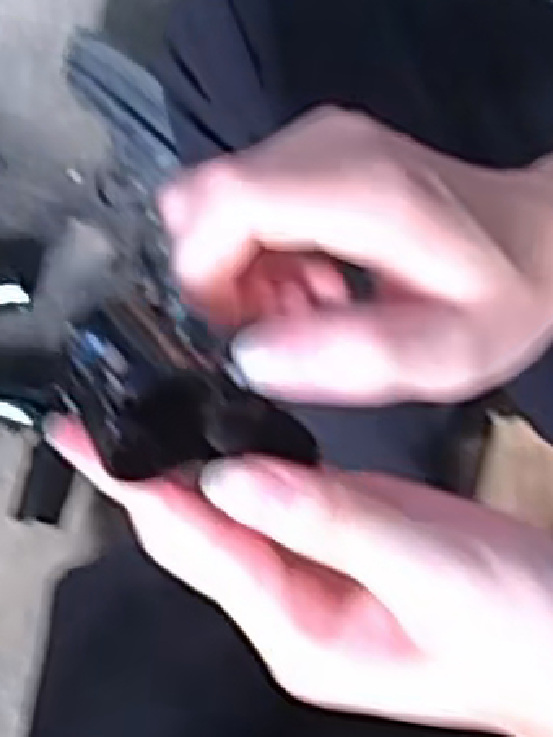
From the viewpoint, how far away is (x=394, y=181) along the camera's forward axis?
0.311 m

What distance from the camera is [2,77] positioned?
2.432 ft

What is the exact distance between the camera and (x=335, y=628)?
322 millimetres

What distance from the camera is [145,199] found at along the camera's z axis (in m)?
0.684

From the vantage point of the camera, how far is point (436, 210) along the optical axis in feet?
1.047

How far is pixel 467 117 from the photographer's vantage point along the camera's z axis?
1.740ft

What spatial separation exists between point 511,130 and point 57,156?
1.029 ft

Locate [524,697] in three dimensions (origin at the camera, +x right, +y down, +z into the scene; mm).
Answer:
(61, 81, 326)

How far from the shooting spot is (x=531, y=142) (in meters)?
0.533

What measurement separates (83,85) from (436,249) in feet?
1.316

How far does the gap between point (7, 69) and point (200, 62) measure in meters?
0.210

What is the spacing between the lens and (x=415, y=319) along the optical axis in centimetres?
32.0

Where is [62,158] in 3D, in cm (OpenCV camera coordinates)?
(-13.1, -12.9, 73.9)

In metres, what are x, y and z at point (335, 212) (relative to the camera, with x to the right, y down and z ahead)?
(0.015, -0.039, 0.306)

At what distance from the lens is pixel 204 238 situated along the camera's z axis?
0.304 m
